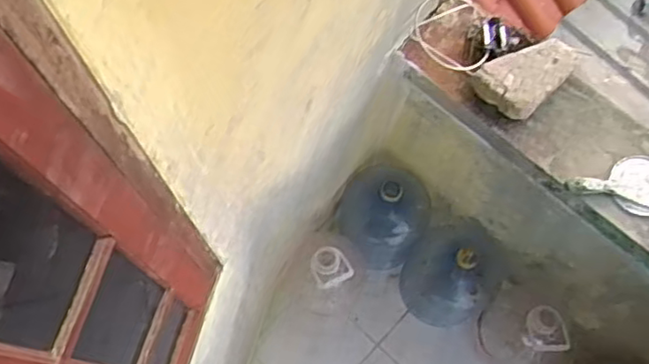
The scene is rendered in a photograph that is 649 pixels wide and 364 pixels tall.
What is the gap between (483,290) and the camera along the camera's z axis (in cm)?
187.7

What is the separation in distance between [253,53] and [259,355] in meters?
1.363

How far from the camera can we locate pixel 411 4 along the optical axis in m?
1.312

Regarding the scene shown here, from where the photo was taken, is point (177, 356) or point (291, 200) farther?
point (291, 200)

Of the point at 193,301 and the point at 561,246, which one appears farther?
the point at 561,246

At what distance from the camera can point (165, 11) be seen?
2.233 ft

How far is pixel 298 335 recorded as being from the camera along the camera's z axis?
2089mm

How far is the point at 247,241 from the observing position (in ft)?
4.932

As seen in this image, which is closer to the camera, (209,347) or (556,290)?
(209,347)

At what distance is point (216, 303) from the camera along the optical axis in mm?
1401

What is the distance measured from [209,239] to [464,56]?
64.2 cm

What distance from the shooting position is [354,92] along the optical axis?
139.0 centimetres

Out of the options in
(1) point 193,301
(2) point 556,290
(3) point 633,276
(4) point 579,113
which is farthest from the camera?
(2) point 556,290

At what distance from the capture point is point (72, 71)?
1.878 feet

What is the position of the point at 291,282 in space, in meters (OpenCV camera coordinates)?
(-0.102, 0.309, 2.054)

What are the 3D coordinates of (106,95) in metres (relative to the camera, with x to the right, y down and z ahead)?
(-0.210, -0.083, 0.642)

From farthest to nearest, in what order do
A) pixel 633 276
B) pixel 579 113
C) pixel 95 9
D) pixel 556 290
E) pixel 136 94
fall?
pixel 556 290 → pixel 633 276 → pixel 579 113 → pixel 136 94 → pixel 95 9

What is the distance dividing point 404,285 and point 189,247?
3.742 ft

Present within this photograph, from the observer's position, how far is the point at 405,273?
208.5 centimetres

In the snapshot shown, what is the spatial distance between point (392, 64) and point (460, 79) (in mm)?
150

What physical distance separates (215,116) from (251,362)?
1266mm

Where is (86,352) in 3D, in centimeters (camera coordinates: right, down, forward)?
(-34.5, 24.8, 96.4)

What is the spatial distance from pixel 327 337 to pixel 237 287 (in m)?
0.635
